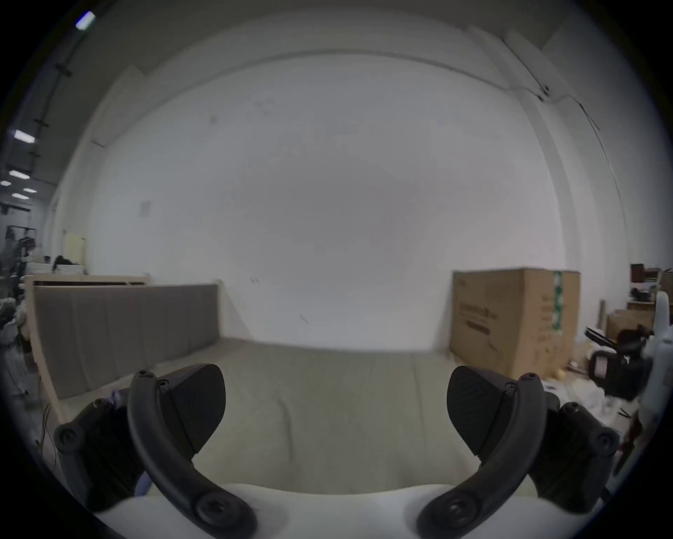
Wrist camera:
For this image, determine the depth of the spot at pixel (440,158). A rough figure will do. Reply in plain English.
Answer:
The spot at pixel (440,158) sits about 1158 millimetres away.
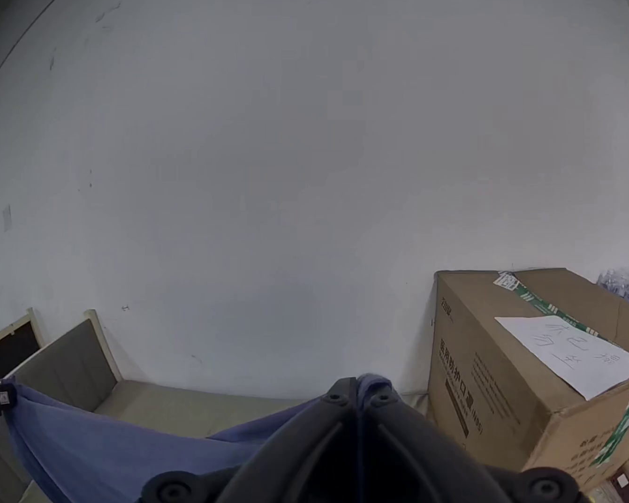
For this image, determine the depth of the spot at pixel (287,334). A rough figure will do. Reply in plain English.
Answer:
The spot at pixel (287,334) sits about 901 millimetres away.
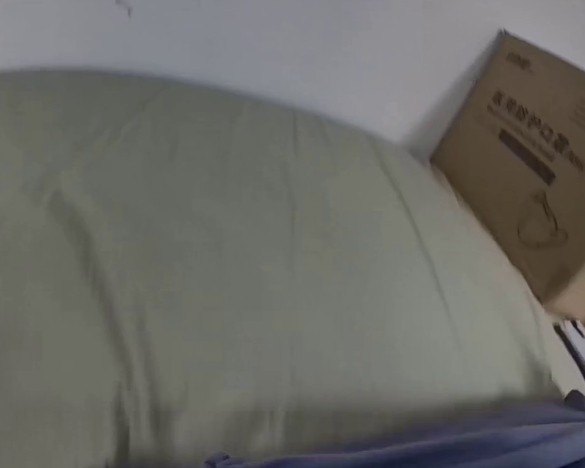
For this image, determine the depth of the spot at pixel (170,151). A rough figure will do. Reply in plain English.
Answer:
The spot at pixel (170,151) sits about 466 millimetres away.
